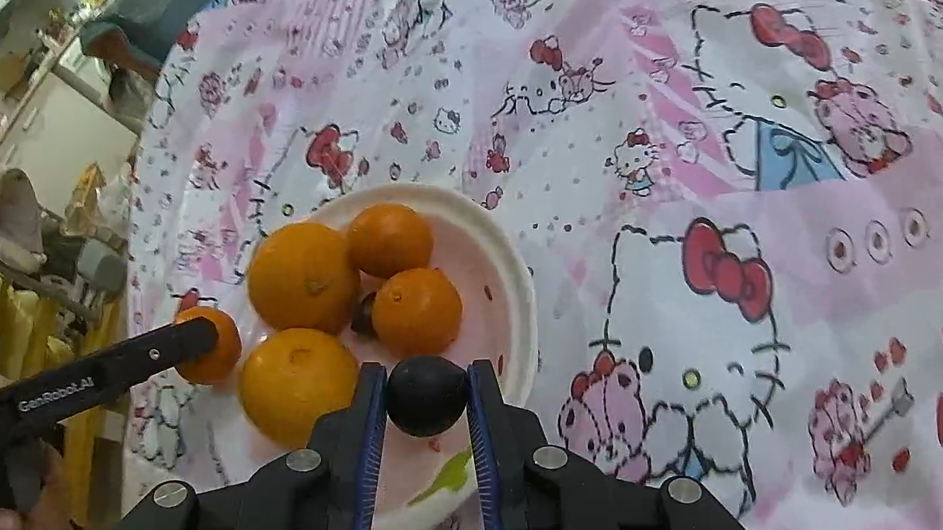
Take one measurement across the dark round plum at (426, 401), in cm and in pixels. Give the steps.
Real size ≈ 2.2 cm
Edge pixels: (426, 355), (426, 437)
Size in pixels = 437 - 355 = 82 px
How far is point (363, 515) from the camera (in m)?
0.068
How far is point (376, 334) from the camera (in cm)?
21.3
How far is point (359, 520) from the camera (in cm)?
6.5
